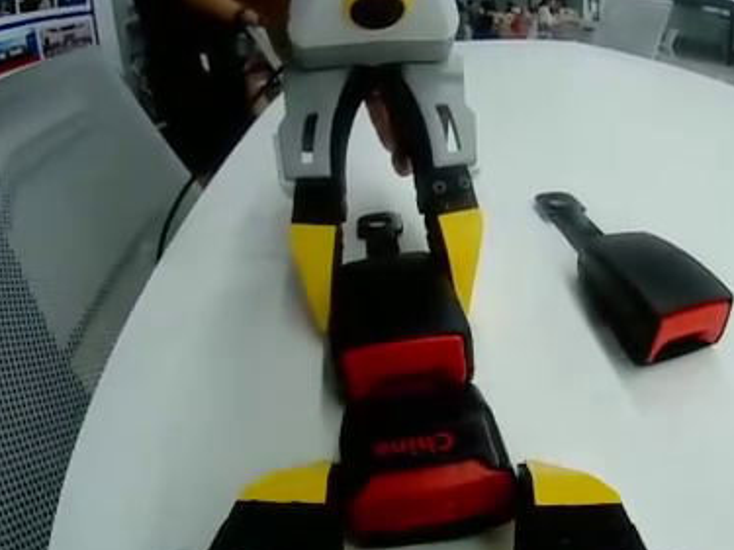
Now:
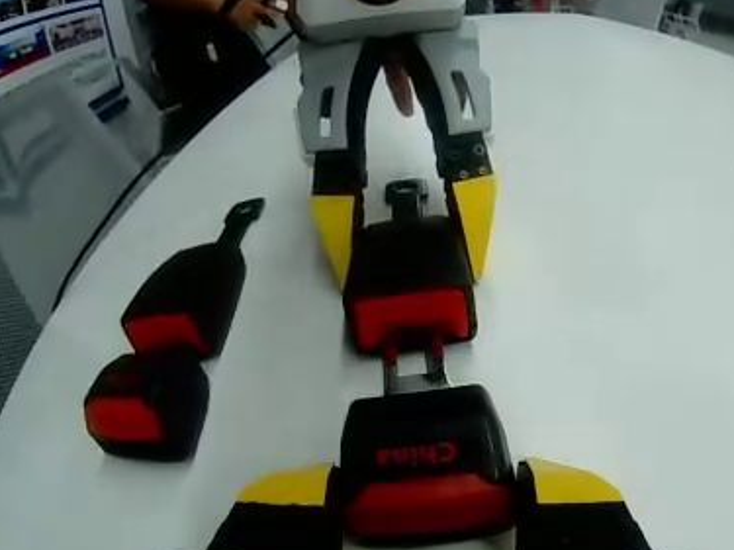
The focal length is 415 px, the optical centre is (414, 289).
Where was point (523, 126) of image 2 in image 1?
[619, 151]
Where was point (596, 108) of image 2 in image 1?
[664, 137]
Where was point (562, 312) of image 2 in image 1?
out of view
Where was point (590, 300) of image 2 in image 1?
out of view
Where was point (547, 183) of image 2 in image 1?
[677, 205]
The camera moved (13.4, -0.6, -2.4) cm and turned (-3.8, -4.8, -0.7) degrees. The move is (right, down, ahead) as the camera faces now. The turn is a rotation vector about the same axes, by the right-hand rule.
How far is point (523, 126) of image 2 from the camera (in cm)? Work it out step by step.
Match in image 1: (619, 151)
Lens distortion: too large to triangulate
Depth ~ 35.8 cm
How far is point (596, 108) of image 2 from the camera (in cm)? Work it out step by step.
Match in image 1: (664, 137)
Lens distortion: too large to triangulate
Depth ~ 38.5 cm
